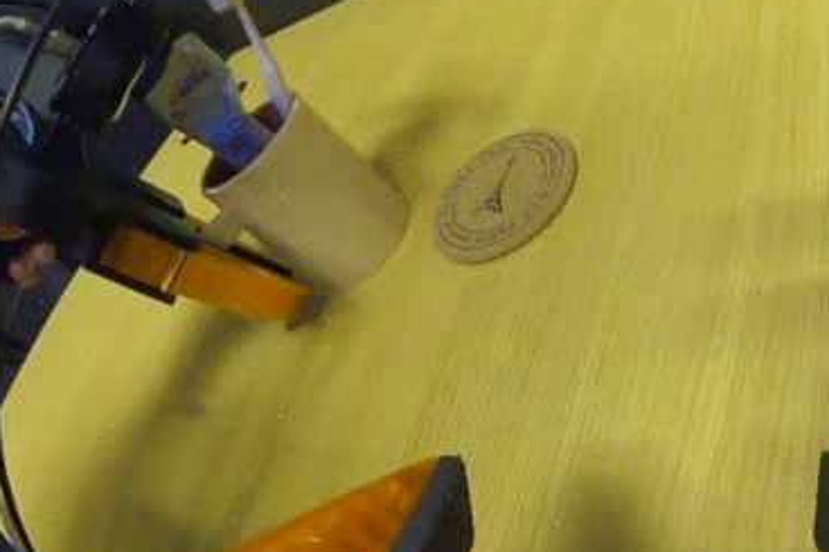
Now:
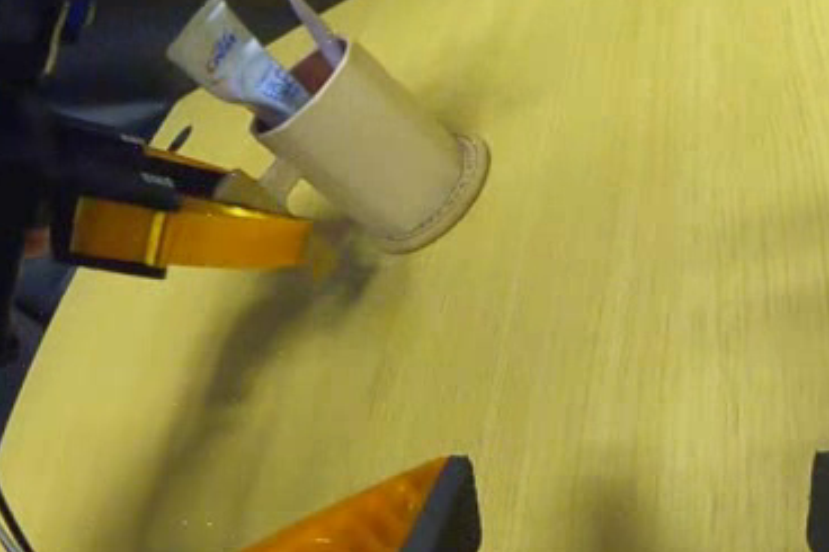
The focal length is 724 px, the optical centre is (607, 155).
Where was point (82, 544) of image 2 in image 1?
[80, 534]
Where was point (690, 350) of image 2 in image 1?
[790, 424]
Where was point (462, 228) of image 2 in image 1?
[534, 239]
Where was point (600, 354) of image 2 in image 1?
[682, 414]
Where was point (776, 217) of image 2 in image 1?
out of view
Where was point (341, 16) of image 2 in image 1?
out of view
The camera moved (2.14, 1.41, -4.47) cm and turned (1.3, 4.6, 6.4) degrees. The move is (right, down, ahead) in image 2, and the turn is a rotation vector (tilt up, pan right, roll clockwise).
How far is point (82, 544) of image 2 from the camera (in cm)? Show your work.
Match in image 1: (80, 534)
Lens distortion: too large to triangulate
Estimated depth: about 36.6 cm
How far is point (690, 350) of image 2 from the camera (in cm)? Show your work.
Match in image 1: (790, 424)
Lens distortion: too large to triangulate
Estimated depth: about 25.9 cm
